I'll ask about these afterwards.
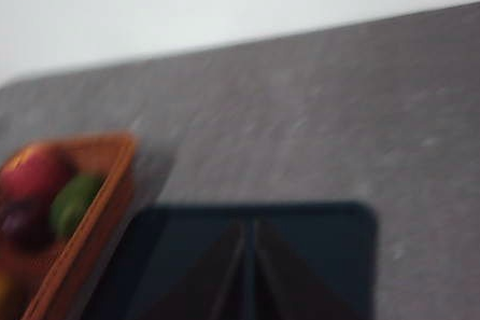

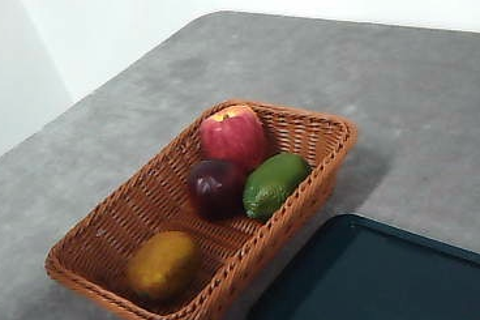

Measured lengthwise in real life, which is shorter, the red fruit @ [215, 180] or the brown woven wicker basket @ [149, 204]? the red fruit
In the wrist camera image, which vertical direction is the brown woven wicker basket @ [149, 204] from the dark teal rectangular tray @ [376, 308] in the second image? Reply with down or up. up
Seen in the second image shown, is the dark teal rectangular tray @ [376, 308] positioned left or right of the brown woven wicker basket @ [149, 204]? right
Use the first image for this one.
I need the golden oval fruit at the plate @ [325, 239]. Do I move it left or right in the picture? right
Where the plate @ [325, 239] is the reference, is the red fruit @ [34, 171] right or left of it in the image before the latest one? left
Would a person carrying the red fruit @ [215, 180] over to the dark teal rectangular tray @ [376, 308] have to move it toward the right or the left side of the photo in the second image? right
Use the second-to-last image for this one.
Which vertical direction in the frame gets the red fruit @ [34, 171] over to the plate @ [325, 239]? down
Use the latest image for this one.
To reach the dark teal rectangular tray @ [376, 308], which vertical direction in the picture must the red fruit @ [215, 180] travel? down
